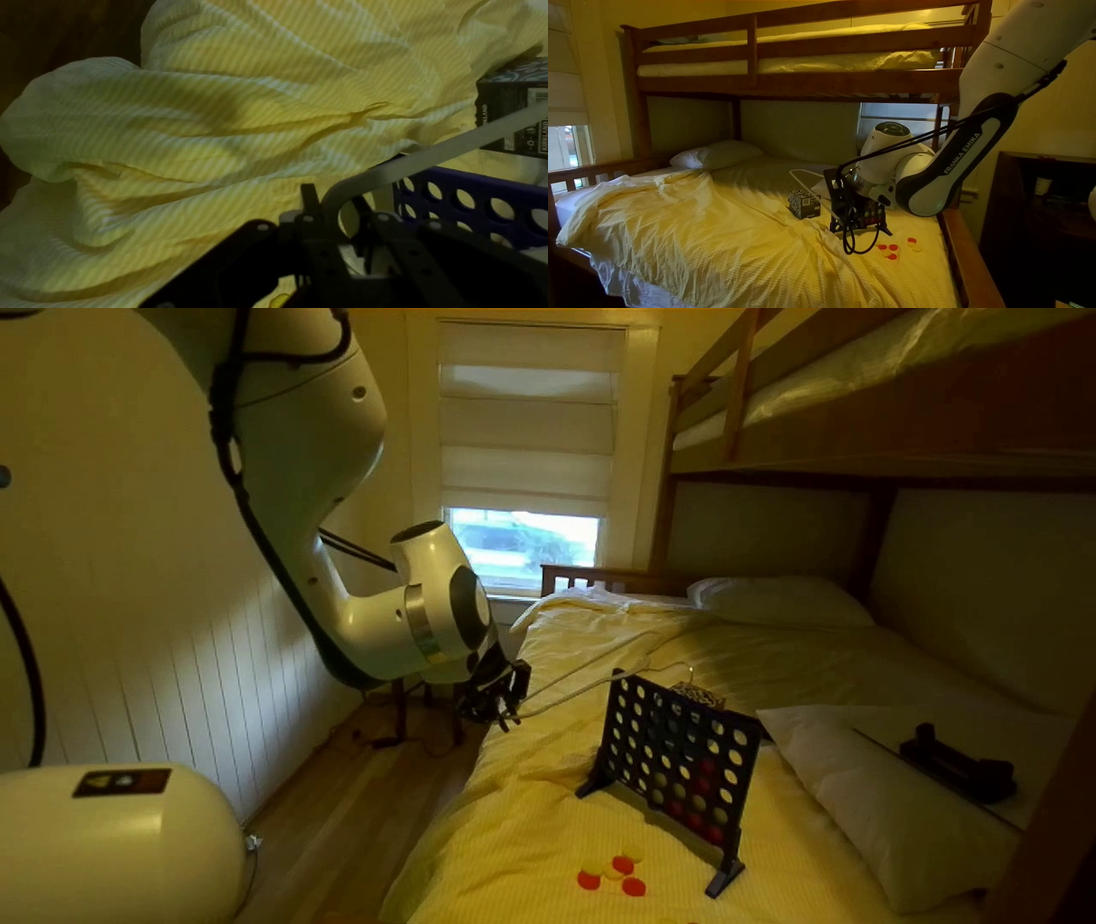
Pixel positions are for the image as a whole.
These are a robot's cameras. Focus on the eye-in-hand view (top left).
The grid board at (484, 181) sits 0.271 m from the camera.
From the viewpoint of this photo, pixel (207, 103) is 0.274 m away.
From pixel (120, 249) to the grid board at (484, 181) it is 0.314 m.
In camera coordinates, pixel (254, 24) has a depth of 0.279 m.
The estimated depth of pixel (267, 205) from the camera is 0.285 m.
